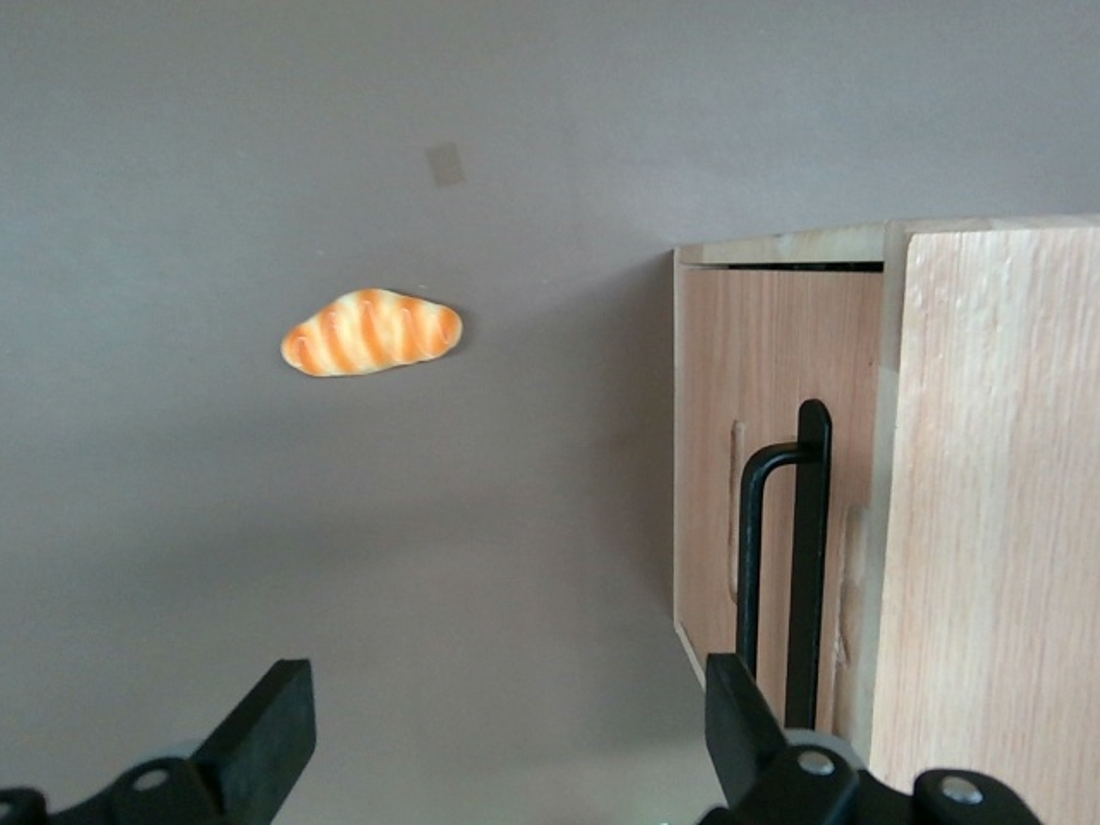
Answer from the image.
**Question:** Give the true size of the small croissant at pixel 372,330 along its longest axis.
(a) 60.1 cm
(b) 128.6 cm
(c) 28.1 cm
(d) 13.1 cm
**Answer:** d

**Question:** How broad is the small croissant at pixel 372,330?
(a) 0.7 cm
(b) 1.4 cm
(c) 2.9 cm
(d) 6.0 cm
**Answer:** d

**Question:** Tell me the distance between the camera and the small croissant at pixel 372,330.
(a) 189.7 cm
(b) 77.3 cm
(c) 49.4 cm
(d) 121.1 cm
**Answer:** c

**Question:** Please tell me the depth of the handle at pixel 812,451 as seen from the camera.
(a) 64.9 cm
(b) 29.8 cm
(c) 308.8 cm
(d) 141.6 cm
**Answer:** b

